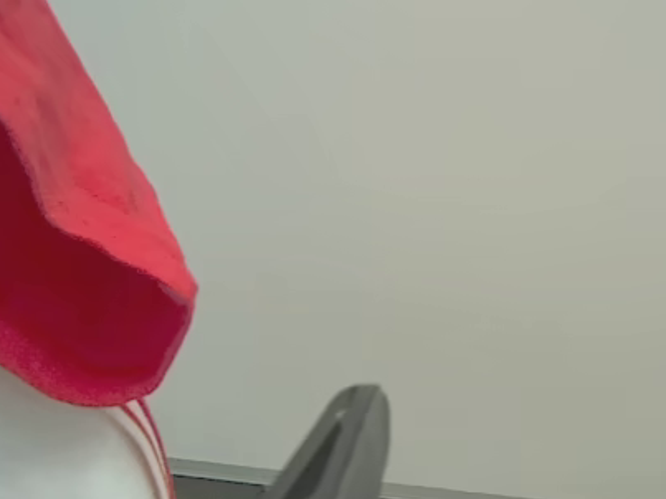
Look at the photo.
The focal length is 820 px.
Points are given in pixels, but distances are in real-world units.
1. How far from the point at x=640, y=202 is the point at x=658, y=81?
3.6 inches.
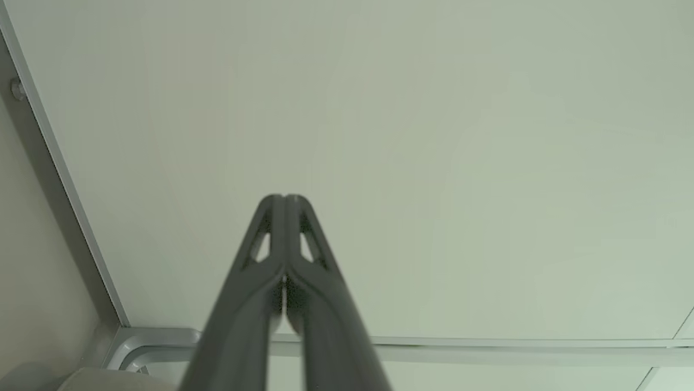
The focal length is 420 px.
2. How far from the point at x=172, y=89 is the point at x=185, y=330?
21.2 inches.
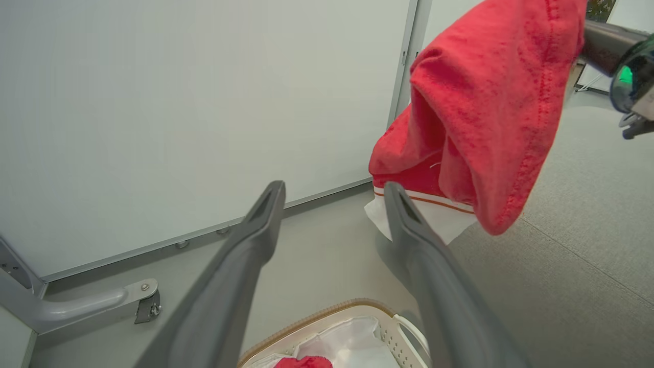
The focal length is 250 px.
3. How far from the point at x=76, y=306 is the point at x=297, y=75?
25.7 inches.
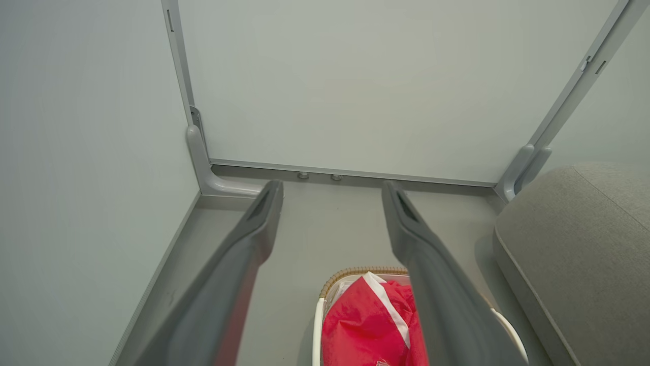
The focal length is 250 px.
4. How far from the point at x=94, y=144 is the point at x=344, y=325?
16.3 inches.
